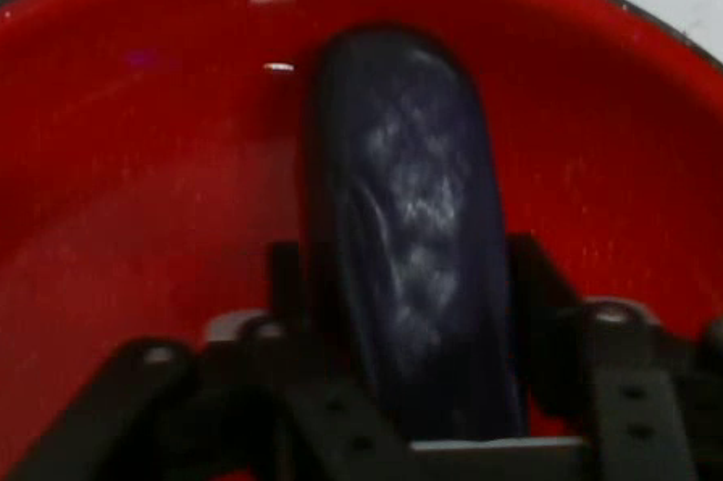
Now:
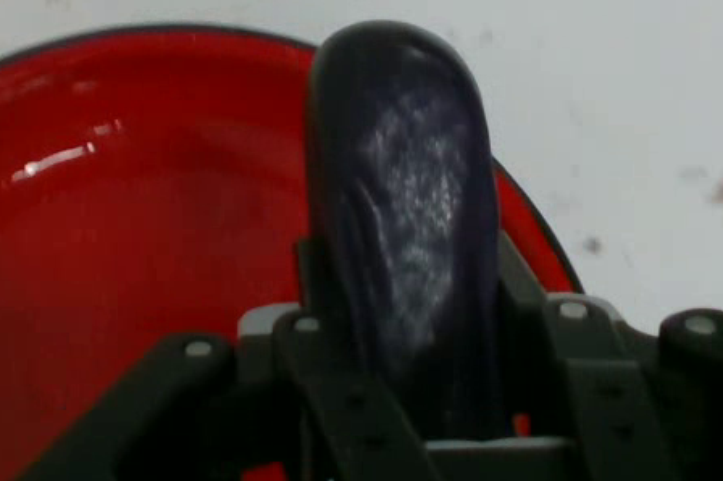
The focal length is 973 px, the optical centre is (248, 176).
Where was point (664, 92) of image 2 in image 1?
out of view
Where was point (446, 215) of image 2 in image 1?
moved
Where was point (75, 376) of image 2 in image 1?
hidden
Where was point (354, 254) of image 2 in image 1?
moved
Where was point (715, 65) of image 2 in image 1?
out of view
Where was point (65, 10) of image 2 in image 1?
out of view
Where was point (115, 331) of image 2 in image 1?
hidden
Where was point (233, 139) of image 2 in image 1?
hidden
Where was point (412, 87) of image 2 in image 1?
moved
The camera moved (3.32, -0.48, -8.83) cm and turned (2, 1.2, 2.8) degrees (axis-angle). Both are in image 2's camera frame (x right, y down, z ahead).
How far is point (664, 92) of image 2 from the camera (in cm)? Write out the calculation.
Match in image 1: out of view, so can't triangulate
Estimated depth ≈ 31.9 cm
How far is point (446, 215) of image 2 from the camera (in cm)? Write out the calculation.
Match in image 1: it moved, so can't triangulate
Estimated depth ≈ 16.7 cm
